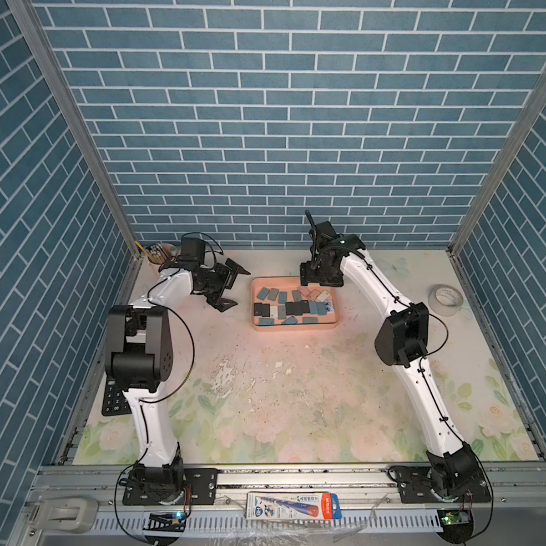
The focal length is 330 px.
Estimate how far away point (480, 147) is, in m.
0.976
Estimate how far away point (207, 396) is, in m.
0.889
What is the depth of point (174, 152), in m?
0.981
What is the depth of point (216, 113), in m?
0.891
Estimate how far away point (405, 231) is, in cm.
122.2
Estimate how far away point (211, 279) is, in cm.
85.8
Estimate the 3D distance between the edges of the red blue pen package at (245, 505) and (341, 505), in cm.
20.8
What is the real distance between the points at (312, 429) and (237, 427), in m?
0.188
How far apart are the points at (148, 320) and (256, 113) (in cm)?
63.7
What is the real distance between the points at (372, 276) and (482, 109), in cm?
58.7
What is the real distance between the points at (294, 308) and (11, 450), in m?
0.746
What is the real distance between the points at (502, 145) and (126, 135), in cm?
107.1
